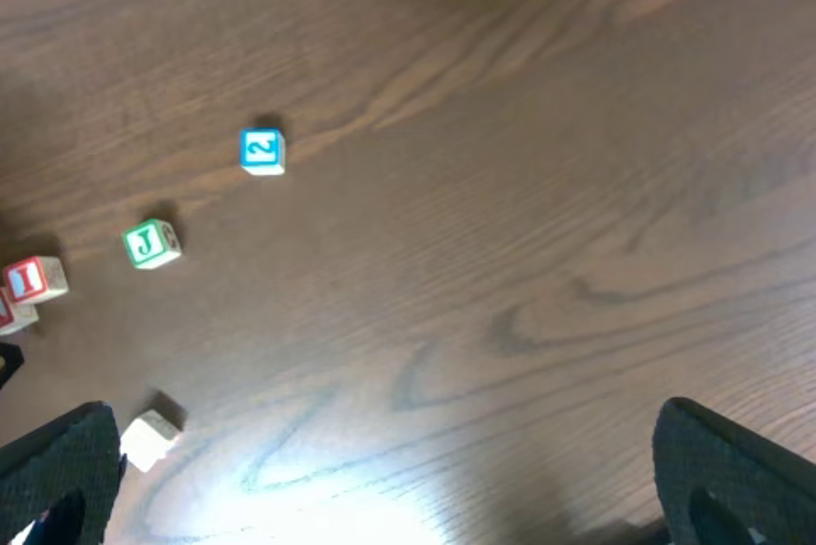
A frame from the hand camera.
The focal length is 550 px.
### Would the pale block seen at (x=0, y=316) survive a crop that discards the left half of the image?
no

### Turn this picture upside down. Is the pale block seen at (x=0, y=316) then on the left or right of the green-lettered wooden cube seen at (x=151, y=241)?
right

